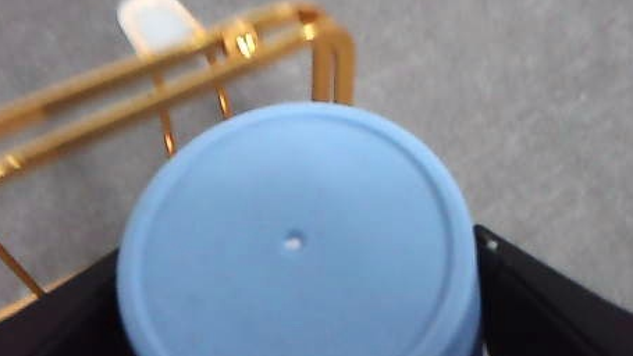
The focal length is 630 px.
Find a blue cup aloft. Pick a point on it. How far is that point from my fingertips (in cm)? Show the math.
Where the fingertips would meet: pixel (313, 249), depth ≈ 13.3 cm
Blue cup aloft: pixel (298, 288), depth ≈ 9.3 cm
Forward = object depth - fingertip depth = 9.3 - 13.3 = -4.0 cm
Right of the fingertips ≈ -0.2 cm
Down from the fingertips ≈ -0.2 cm
Total distance = sqrt(forward^2 + right^2 + down^2) = sqrt((-4.0)^2 + (-0.2)^2 + (-0.2)^2) = 4.0 cm
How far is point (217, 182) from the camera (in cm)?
10.6
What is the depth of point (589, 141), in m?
0.348
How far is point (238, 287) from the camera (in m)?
0.094
